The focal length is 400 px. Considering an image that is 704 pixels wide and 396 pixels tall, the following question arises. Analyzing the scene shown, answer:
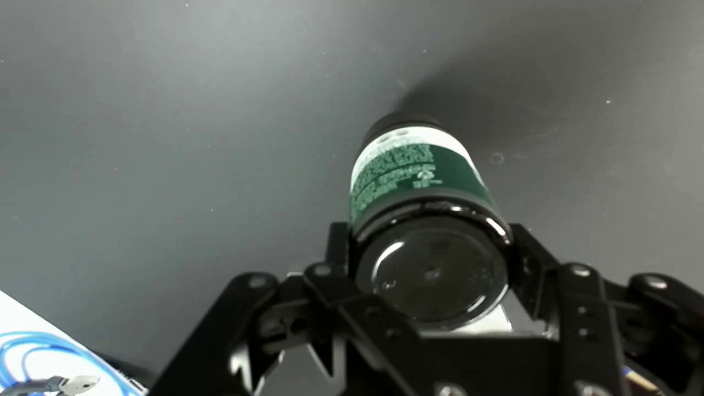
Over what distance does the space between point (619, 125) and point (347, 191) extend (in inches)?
7.91

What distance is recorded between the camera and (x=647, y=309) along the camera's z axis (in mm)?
111

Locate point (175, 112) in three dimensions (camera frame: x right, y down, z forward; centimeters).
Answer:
(-13.6, -6.7, 30.8)

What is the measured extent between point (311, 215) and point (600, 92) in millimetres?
232

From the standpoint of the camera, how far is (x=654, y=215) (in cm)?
31.5

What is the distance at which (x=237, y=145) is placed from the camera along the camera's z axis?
0.32 m

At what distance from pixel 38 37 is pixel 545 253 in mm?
353

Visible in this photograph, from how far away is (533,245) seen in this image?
0.14 metres

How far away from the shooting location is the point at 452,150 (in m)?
0.17

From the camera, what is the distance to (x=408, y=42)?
0.27 meters

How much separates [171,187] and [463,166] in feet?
0.90

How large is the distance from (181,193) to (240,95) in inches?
4.32

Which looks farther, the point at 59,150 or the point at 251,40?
the point at 59,150

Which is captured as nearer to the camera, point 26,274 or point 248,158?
point 248,158

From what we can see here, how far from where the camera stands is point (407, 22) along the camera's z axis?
25.8cm

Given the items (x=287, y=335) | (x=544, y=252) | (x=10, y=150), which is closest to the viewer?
(x=287, y=335)

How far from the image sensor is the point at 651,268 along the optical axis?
0.34 metres

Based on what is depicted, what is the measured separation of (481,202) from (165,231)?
32.4 cm

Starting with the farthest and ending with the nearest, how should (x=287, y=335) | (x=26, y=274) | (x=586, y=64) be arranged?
(x=26, y=274) → (x=586, y=64) → (x=287, y=335)

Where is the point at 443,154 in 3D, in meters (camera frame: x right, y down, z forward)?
(0.036, -0.018, 0.162)

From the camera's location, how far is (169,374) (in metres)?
0.08

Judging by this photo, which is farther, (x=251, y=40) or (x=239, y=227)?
(x=239, y=227)

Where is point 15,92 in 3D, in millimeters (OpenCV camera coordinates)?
(-262, -84, 313)
